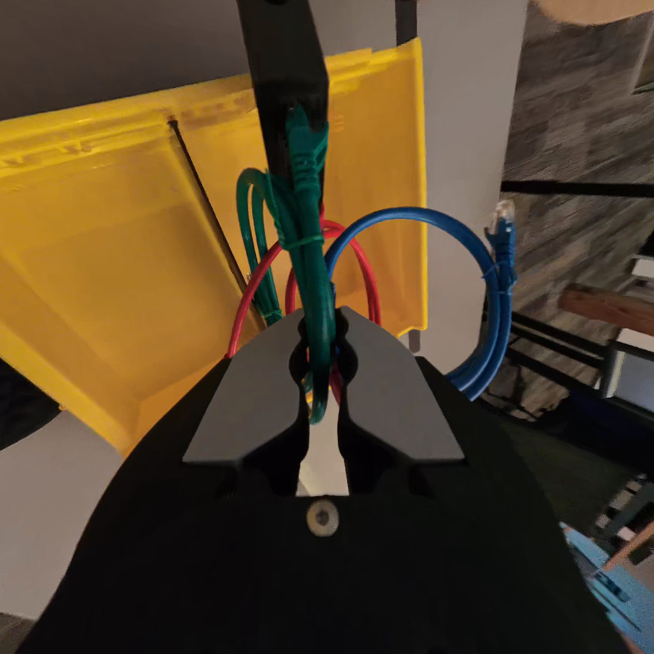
The black switch near [283, 63] appears at a camera distance of 8.6 cm.
When the spot at [190, 473] and the yellow bin near [106, 247] are compared by distance to the camera, the closer is the spot at [190, 473].
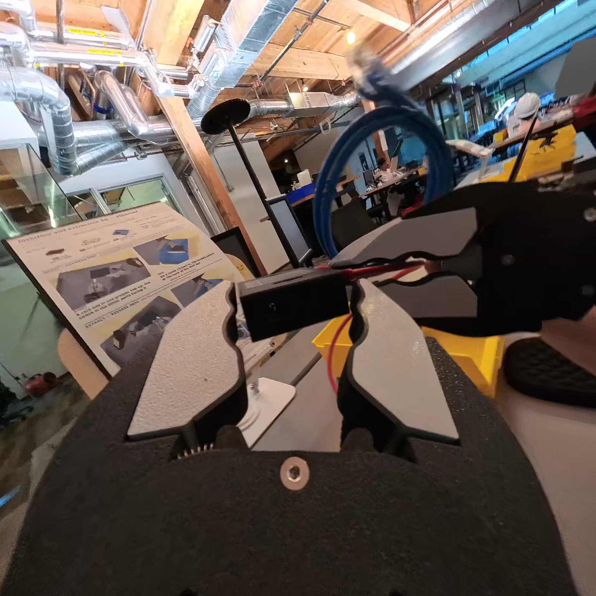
The switch near [291, 301] appears at a camera distance of 12.1 cm.
When the spot at [168, 418] and the spot at [428, 223] are compared by distance to the camera, the closer is the spot at [168, 418].
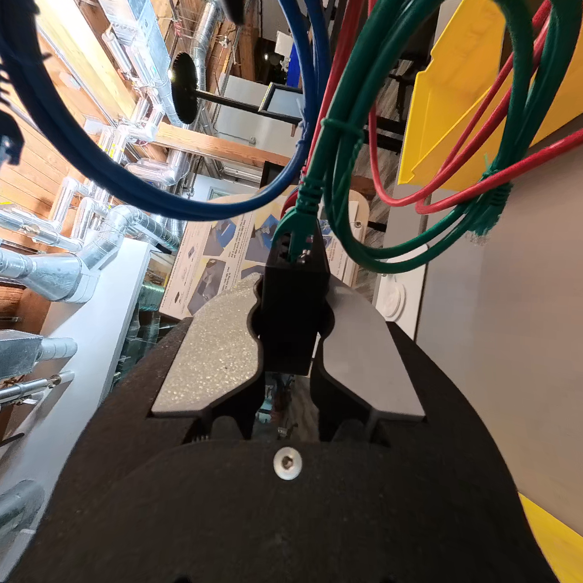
The black switch near [291, 322] appears at a camera distance of 9.8 cm.
When the spot at [330, 172] and the spot at [410, 582] are compared by distance to the camera, the closer is the spot at [410, 582].
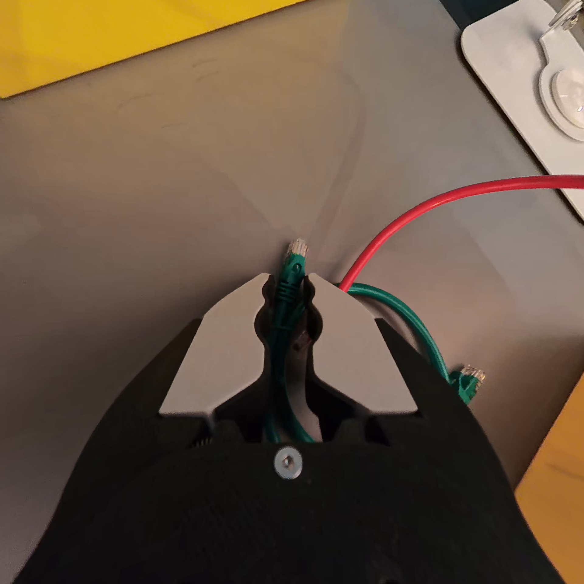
The grey table near [158, 205] appears at a camera distance of 13.9 cm.
